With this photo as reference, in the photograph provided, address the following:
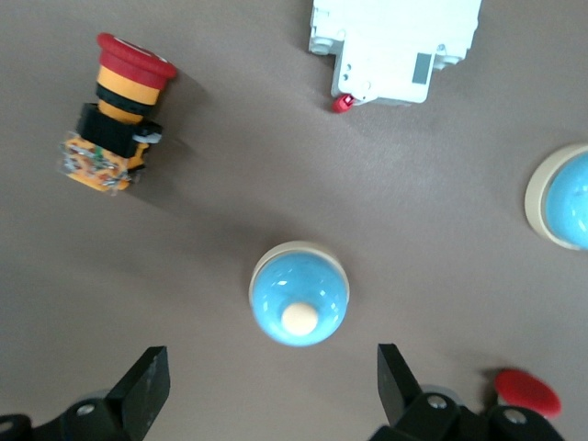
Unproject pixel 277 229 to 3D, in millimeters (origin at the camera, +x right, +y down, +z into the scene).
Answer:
(-12, 5, 227)

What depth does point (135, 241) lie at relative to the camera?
22.7 centimetres

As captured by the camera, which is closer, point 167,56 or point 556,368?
point 167,56

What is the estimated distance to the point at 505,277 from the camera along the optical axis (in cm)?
23.7

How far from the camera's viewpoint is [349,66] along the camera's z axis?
0.564 feet

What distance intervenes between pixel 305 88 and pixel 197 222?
0.105 meters

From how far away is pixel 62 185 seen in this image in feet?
0.713

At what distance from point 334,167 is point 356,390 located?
0.163 metres

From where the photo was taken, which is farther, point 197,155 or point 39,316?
point 39,316

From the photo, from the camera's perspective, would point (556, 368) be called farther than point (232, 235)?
Yes

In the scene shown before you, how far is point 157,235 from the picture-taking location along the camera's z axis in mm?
226

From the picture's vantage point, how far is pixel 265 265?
0.216 metres

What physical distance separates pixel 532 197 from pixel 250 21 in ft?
0.649

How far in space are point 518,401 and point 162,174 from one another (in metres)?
0.272

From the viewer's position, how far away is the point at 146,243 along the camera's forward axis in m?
0.228

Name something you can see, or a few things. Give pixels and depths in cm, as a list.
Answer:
- red emergency-stop button (115,118): 18.3 cm
- white breaker (395,49): 16.9 cm

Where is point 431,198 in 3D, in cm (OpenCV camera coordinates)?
(8.5, -1.4, 22.3)

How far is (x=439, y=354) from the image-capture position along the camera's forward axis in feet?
0.822
